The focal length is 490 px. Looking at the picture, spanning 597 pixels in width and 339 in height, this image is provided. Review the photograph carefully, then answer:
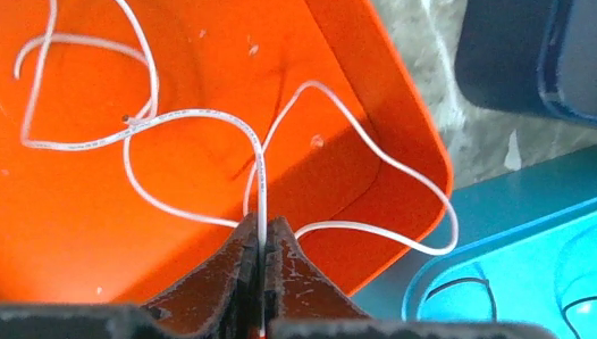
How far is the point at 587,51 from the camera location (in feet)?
0.870

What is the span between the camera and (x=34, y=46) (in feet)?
0.575

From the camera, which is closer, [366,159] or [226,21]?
[226,21]

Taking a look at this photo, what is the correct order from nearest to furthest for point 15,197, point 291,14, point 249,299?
1. point 249,299
2. point 15,197
3. point 291,14

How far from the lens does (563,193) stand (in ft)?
0.756

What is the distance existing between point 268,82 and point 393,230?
0.080 m

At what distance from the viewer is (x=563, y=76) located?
0.863 feet

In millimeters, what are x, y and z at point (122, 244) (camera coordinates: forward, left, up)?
(202, 73, -31)

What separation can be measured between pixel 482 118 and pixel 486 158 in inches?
0.85

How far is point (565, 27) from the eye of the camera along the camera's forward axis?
18.5cm

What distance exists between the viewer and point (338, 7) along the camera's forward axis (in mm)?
179

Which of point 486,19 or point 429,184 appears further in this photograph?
point 486,19

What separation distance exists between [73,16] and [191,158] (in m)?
0.070

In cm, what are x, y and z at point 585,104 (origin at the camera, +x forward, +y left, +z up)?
(27.2, -15.8, 3.6)

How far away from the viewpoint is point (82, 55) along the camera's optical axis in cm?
18.1

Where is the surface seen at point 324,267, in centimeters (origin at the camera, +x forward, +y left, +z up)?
(19.9, -1.0, -4.0)

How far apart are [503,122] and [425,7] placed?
76 mm

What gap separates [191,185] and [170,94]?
0.127 feet

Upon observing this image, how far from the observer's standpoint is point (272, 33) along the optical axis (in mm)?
204

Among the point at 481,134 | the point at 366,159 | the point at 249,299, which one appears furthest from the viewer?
the point at 481,134

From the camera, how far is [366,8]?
0.159m

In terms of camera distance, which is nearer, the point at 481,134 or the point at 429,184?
the point at 429,184
